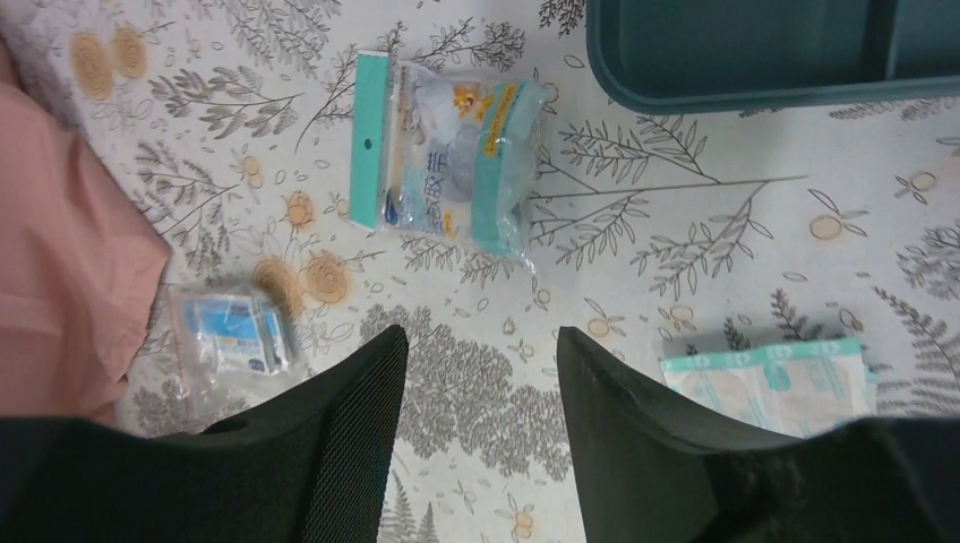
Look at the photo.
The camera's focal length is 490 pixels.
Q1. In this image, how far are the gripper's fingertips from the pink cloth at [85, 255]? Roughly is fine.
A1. 0.31 m.

